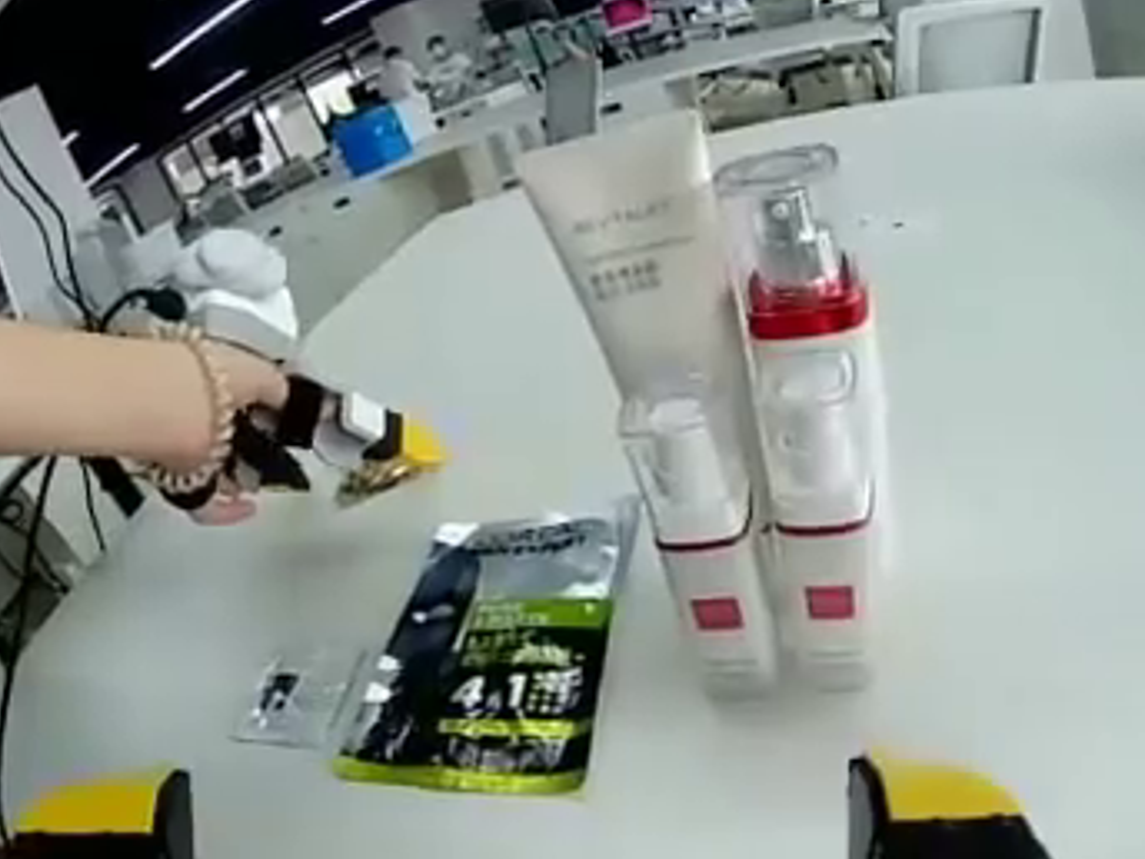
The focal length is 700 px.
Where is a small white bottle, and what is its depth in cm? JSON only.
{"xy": [677, 434], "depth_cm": 17.8}
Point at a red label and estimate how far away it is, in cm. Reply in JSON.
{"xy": [827, 600], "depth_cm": 19.0}
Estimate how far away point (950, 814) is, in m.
0.078
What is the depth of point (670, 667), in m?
0.261
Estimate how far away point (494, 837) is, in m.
0.226
